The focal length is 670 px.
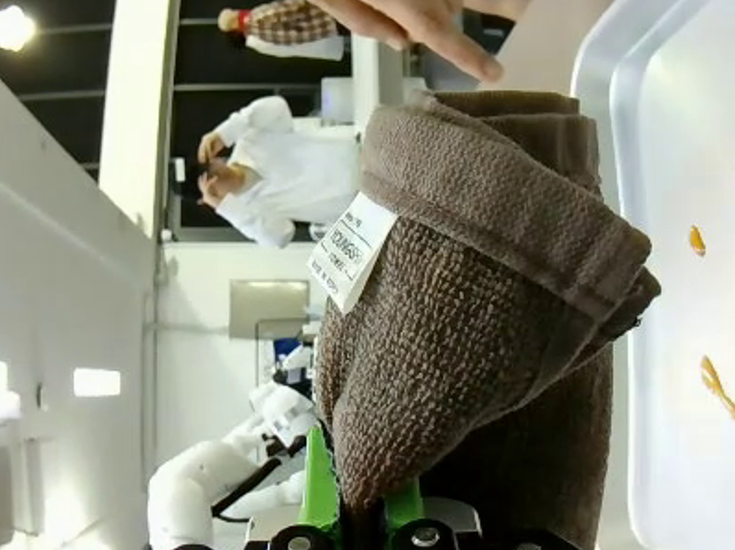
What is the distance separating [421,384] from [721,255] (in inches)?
11.05

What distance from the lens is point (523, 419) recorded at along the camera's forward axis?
0.434 feet

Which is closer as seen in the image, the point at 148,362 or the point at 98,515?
the point at 98,515

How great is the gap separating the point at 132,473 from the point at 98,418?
874 millimetres

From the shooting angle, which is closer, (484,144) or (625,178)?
(484,144)

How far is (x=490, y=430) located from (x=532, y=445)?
0.033 feet

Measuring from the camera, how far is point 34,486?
3.278 meters

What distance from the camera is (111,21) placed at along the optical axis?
539.3 centimetres

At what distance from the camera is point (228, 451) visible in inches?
47.91

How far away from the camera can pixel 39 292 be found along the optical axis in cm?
358.2

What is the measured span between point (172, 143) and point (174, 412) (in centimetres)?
232.5

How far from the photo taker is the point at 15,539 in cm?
295.0

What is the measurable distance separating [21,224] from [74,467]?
5.255ft

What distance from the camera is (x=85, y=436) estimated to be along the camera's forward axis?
4.159 metres

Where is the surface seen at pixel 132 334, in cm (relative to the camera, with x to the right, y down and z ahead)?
(-195.5, 50.6, 537.6)

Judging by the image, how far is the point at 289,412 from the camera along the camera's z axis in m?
1.330

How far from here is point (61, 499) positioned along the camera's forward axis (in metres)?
3.652

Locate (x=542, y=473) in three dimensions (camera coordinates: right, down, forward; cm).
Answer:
(3.7, 4.1, 13.4)

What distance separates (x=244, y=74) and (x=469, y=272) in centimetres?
605.0

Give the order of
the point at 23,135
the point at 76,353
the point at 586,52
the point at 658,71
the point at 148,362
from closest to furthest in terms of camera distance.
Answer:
1. the point at 658,71
2. the point at 586,52
3. the point at 23,135
4. the point at 76,353
5. the point at 148,362

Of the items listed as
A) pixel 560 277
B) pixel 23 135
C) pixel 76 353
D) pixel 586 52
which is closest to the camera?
pixel 560 277

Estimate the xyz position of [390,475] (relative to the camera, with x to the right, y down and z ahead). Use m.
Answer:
(0.004, 0.035, 0.116)

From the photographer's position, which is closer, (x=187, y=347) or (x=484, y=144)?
(x=484, y=144)
